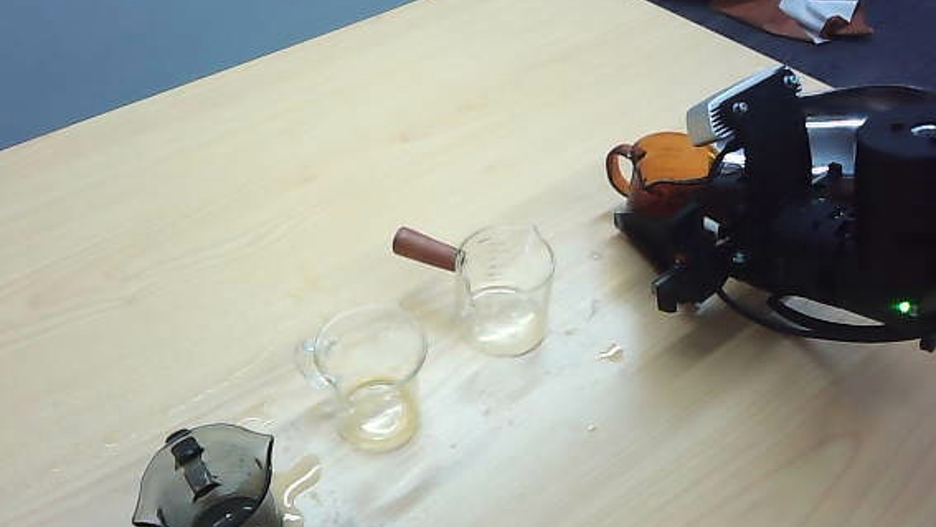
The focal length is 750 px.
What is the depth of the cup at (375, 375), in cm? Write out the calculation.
Real span: about 6.8 cm
Opposite edges: (335, 401), (426, 345)
Span in the image = sqrt((426 - 335)^2 + (401 - 345)^2) = 107 px
Distance = focal length * real span / span in the image = 750 * 6.8 / 107 = 47.7 cm
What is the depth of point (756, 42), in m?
2.31
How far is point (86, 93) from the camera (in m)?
1.81
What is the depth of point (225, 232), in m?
0.56
